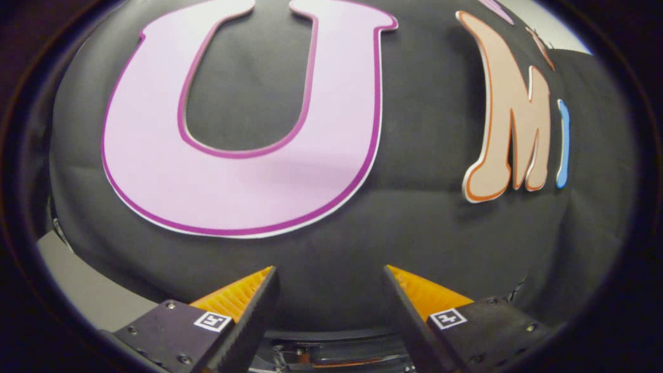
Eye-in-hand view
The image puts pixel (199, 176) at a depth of 134 mm.
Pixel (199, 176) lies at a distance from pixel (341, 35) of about 185 mm.
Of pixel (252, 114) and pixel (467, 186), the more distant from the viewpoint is pixel (467, 186).
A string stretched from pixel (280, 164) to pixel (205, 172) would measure 58 mm.
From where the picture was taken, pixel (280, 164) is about 149 mm away.
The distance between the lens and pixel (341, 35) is 142 mm.
